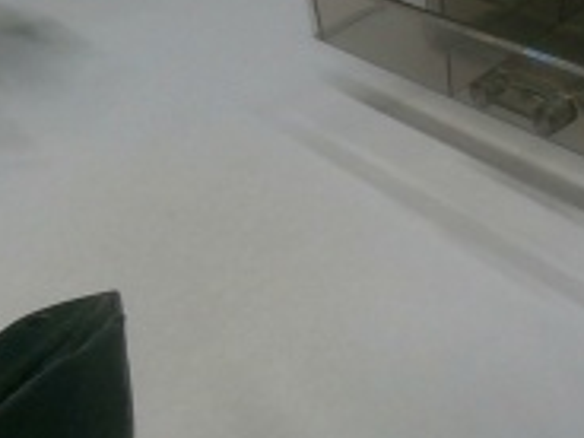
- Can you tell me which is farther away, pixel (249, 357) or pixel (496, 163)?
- Pixel (496, 163) is further.
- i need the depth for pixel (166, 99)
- It's roughly 0.346 m from the lens.
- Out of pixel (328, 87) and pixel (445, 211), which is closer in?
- That would be pixel (445, 211).
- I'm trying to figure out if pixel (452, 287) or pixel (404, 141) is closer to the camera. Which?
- Pixel (452, 287) is closer.
